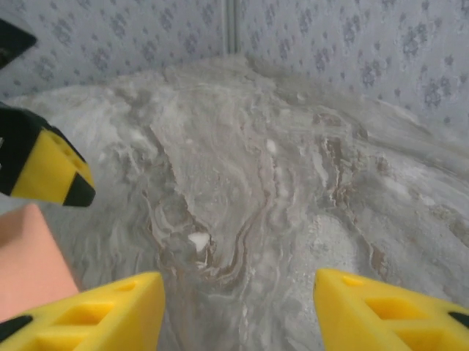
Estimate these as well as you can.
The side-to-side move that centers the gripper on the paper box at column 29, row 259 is 8.8 cm to the left.
